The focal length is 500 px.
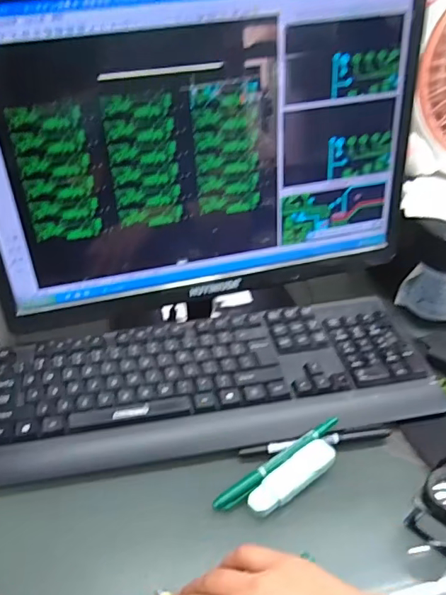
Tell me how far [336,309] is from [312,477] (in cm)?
21.5

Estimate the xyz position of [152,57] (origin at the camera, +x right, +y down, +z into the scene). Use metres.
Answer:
(-0.143, -0.479, 1.033)

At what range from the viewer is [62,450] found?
0.436 metres

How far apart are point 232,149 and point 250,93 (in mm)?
51

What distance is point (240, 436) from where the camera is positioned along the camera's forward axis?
0.452 metres

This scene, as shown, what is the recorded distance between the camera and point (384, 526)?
0.403 metres

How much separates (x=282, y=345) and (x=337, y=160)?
0.650ft

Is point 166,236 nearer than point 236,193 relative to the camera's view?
No

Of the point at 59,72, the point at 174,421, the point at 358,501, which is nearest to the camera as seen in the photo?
the point at 358,501

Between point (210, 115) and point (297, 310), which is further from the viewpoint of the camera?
point (297, 310)

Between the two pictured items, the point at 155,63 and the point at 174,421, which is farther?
the point at 155,63

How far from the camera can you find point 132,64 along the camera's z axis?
3.391 feet

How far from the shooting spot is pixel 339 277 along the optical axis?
691mm

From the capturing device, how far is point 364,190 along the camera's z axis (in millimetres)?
560

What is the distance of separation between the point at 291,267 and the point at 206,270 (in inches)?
3.81

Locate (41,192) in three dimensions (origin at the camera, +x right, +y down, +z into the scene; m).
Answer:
(-0.168, -0.096, 0.459)

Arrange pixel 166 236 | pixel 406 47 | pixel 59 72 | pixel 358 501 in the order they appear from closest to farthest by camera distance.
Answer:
pixel 358 501
pixel 406 47
pixel 166 236
pixel 59 72

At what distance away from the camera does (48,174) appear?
0.455m

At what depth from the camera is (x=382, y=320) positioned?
563mm

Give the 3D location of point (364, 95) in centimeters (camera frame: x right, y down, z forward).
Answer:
(13.8, -19.7, 51.8)

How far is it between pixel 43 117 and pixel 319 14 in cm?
25.9

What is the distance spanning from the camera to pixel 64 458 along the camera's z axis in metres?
0.435

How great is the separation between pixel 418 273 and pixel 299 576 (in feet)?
1.333
